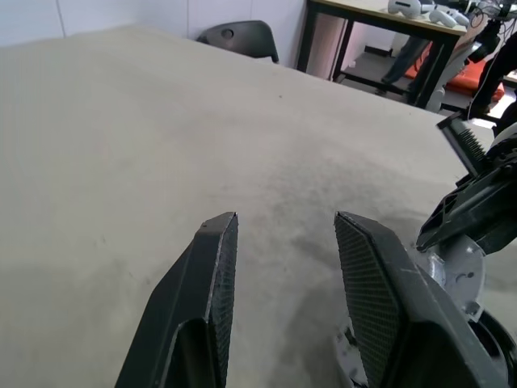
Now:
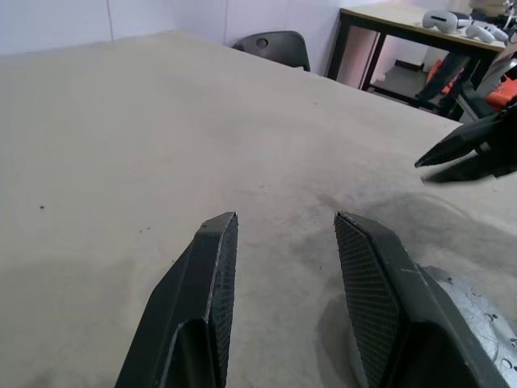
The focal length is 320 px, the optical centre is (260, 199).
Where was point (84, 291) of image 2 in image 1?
[33, 317]
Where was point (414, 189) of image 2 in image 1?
[378, 181]
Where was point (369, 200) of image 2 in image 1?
[334, 195]
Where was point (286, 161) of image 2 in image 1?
[250, 159]
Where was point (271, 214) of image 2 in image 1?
hidden
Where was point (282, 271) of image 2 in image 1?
[245, 277]
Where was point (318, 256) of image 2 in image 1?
[283, 259]
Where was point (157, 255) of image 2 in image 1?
[113, 270]
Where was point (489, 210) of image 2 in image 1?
hidden
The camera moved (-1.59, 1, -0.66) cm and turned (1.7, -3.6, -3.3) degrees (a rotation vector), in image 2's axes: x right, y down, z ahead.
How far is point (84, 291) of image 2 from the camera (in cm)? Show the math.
Same point in image 1: (33, 317)
Lens distortion: small
With the camera's turn undone = (33, 317) rotated by (-1.7, 3.6, 3.3) degrees = (53, 310)
Shift in x = 53 − 84 = -31 px
Pixels from centre = 53 − 260 = -207 px
Depth = (focal length × move right − pixels from centre × move ahead) ÷ shift = (320 × (-1.59) − (-207) × (-0.66)) ÷ (-31) = (-508.8 − 136.62) ÷ (-31) = -645.42 ÷ (-31) = 20.8 cm
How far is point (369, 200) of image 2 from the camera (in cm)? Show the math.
Same point in image 1: (334, 195)
Lens distortion: small
With the camera's turn undone = (334, 195) rotated by (-1.7, 3.6, 3.3) degrees = (355, 209)
Shift in x = 355 − 369 = -14 px
Pixels from centre = 355 − 260 = 95 px
Depth = (focal length × move right − pixels from centre × move ahead) ÷ shift = (320 × (-1.59) − 95 × (-0.66)) ÷ (-14) = (-508.8 − (-62.7)) ÷ (-14) = -446.1 ÷ (-14) = 31.9 cm
